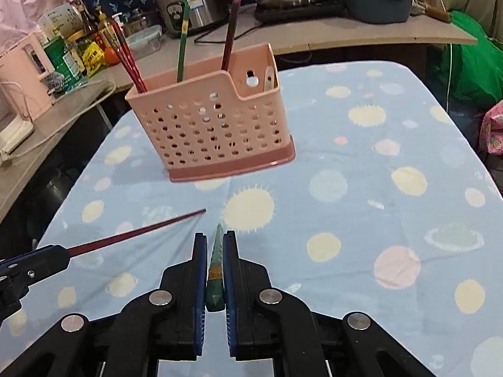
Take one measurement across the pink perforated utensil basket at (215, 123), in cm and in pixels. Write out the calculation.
Physical size ~ 15.8 cm
Opposite edges: (196, 62), (224, 176)
Size in the image = sqrt((224 - 196)**2 + (176 - 62)**2) = 117 px
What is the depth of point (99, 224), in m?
0.40
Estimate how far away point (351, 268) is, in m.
0.23
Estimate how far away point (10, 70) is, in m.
0.64
